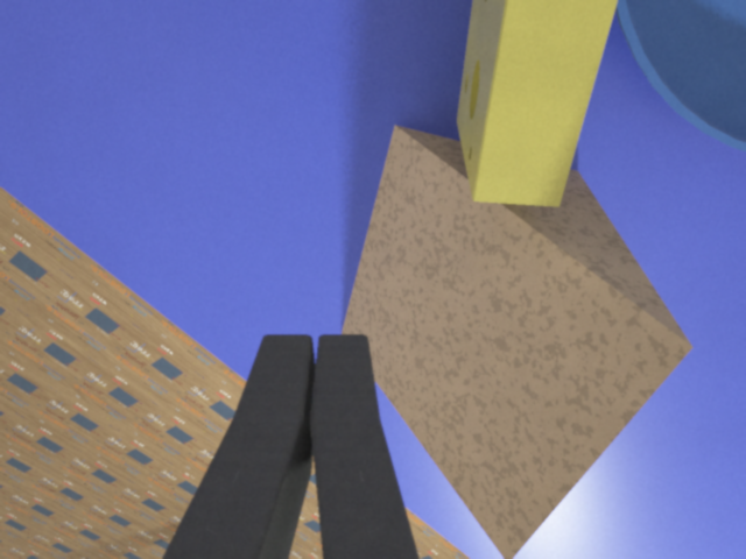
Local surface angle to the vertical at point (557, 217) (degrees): 0 degrees
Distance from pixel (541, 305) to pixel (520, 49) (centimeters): 7.5 centimeters
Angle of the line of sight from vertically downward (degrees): 36 degrees
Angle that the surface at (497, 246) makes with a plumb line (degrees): 37 degrees
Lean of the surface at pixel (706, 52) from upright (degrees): 70 degrees
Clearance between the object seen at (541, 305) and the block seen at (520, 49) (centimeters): 0.7 centimeters
